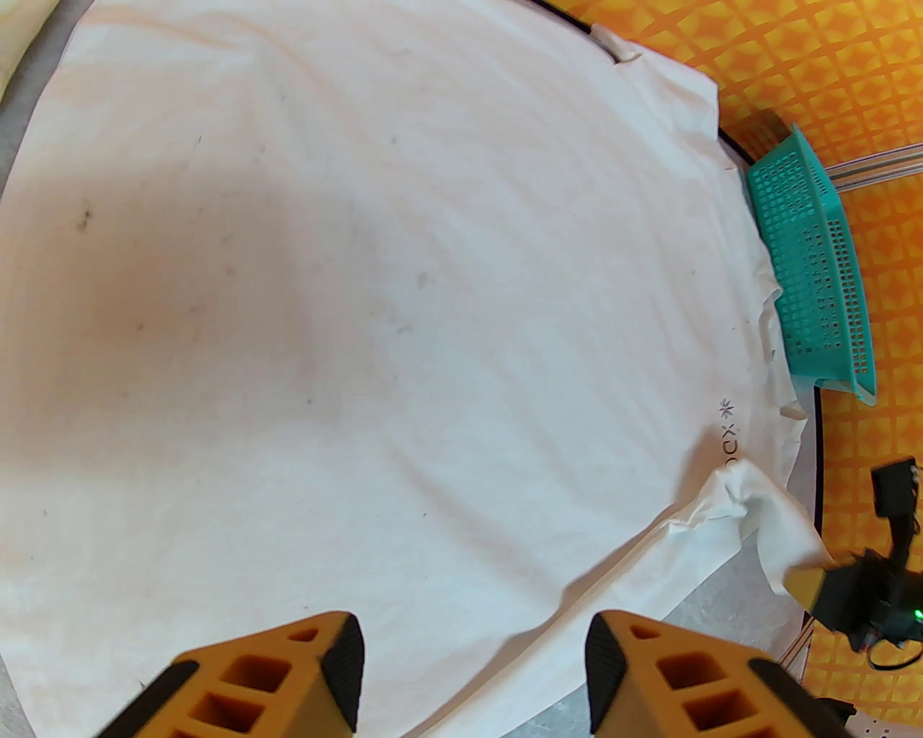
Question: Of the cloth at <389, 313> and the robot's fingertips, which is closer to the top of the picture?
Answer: the cloth at <389, 313>

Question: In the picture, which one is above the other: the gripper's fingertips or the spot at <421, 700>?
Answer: the gripper's fingertips

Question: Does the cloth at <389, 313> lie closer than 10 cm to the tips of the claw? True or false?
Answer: false

